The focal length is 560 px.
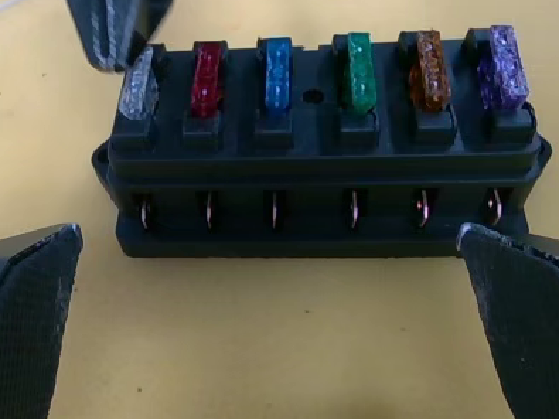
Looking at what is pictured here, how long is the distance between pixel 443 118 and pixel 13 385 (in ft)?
0.32

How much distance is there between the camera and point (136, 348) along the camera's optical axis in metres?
0.13

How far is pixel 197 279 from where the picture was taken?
0.449ft

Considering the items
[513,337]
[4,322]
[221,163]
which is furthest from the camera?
[221,163]

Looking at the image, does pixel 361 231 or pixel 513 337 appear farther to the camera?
pixel 361 231

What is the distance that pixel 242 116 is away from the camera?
12.8 cm

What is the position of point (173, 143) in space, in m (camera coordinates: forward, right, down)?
(0.123, -0.024, -0.015)

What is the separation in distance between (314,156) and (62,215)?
73 mm

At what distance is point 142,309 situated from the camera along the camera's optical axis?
13.2cm

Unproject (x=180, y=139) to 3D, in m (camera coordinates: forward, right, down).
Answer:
(0.124, -0.022, -0.016)

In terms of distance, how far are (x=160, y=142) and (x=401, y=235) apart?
0.197ft

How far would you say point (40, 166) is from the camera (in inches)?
6.10

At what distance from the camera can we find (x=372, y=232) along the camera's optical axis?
13.5cm

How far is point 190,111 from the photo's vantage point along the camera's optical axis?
0.12m

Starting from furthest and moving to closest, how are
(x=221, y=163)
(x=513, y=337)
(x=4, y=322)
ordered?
(x=221, y=163) > (x=513, y=337) > (x=4, y=322)

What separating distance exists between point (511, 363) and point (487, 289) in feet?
0.04

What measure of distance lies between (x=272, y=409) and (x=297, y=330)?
19 millimetres

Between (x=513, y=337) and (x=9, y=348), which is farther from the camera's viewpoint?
(x=513, y=337)

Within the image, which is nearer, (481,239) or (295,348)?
(481,239)

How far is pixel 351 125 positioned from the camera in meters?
0.12

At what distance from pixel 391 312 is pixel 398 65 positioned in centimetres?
5.9

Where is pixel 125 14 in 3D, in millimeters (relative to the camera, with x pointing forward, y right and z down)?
(99, -28, -36)

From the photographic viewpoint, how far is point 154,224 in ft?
0.44
